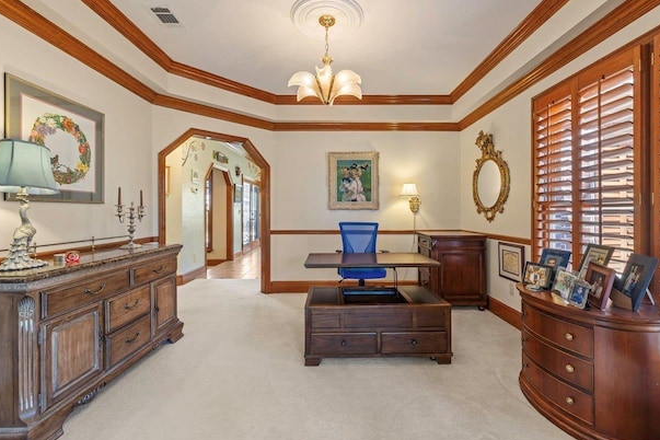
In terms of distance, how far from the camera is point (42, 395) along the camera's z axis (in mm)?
1745

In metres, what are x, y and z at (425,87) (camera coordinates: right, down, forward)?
(1.38, -1.92, 4.41)

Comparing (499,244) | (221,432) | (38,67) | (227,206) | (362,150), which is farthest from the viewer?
(227,206)

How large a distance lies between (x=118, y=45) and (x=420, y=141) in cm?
401

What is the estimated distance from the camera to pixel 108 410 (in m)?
2.05

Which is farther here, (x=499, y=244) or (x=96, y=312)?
(x=499, y=244)

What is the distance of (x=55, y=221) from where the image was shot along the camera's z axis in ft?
8.15

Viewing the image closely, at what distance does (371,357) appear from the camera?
8.68 ft

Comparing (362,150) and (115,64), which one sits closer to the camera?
(115,64)

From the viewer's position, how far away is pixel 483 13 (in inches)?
106

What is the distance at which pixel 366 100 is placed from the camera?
4750 mm

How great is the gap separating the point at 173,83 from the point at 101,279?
2674 millimetres

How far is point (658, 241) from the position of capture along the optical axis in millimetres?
1881

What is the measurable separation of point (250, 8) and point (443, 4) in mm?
1655

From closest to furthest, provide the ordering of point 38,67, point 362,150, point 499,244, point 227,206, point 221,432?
point 221,432 < point 38,67 < point 499,244 < point 362,150 < point 227,206

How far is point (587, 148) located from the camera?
94.4 inches

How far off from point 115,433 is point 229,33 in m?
3.34

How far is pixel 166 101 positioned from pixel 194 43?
1.01 meters

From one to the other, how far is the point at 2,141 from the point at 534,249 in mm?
4167

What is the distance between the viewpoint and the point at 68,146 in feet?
8.49

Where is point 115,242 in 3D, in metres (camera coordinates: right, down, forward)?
(-2.18, 0.23, 3.16)

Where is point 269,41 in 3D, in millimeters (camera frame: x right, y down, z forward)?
(-619, -1852, 3171)
